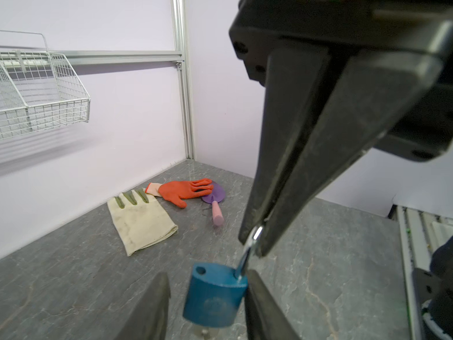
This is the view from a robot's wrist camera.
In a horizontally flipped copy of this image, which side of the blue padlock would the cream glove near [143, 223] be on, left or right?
right
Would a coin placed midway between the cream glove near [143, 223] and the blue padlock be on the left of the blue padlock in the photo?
yes
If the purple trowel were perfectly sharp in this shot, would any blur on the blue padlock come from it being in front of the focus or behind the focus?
in front of the focus
